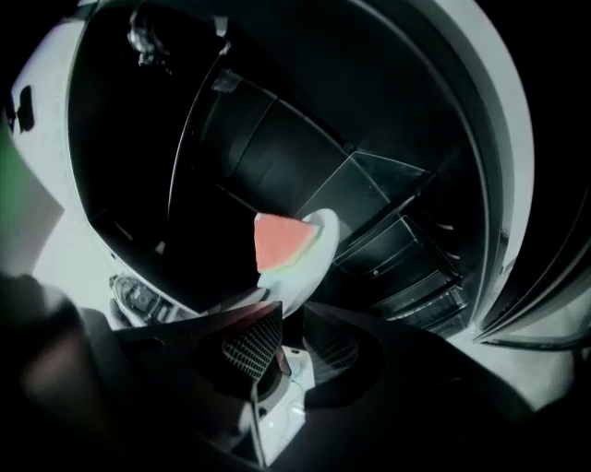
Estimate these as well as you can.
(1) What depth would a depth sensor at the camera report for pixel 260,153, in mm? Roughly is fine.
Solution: 295 millimetres.
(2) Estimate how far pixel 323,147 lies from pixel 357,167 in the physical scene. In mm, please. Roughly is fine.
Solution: 88 millimetres.
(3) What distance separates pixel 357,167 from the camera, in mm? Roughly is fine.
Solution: 281 millimetres.
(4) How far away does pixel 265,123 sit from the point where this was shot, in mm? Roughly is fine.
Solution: 250 millimetres.
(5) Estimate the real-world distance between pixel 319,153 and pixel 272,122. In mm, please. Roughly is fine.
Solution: 123 millimetres.
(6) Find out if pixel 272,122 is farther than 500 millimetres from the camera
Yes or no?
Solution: No.
